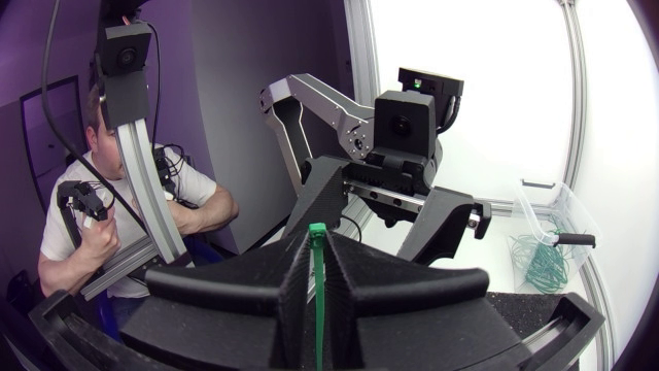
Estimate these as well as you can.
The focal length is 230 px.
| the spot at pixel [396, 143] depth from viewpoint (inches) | 7 |
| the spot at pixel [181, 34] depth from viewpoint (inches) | 43 |
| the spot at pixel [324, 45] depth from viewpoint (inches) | 89 |
